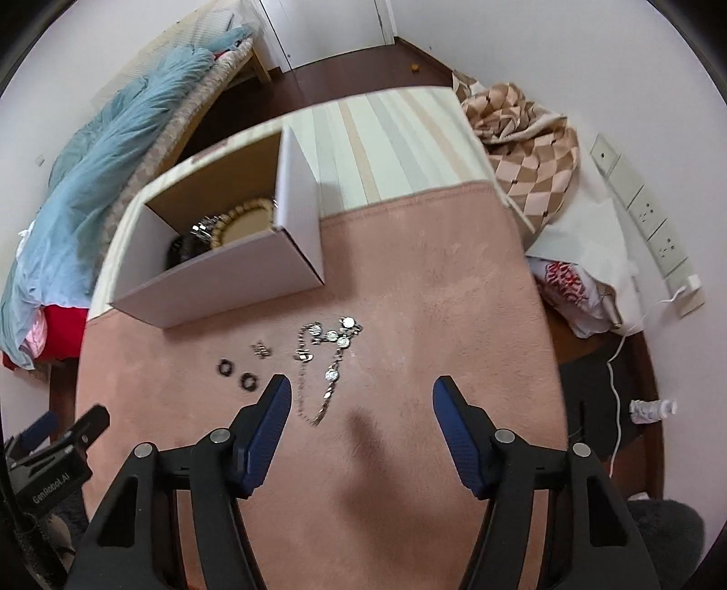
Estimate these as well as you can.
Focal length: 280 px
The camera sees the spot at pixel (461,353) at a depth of 16.6 cm.
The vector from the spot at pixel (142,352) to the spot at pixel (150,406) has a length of 6.1 cm.
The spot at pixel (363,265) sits 20.4 cm from the camera.
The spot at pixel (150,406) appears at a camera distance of 20.0 cm.
